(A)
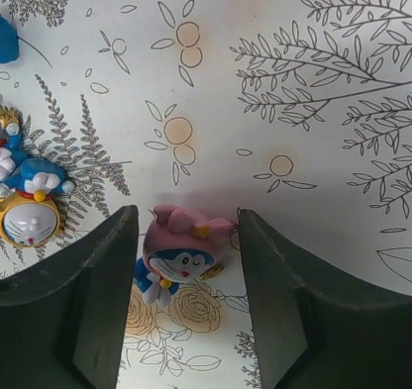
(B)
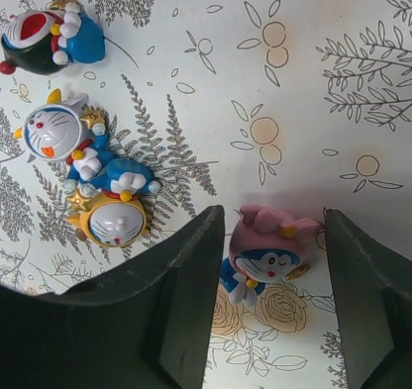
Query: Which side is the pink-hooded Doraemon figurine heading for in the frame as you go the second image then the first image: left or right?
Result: Left
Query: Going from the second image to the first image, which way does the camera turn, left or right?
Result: Right
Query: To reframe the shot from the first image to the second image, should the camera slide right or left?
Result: Left
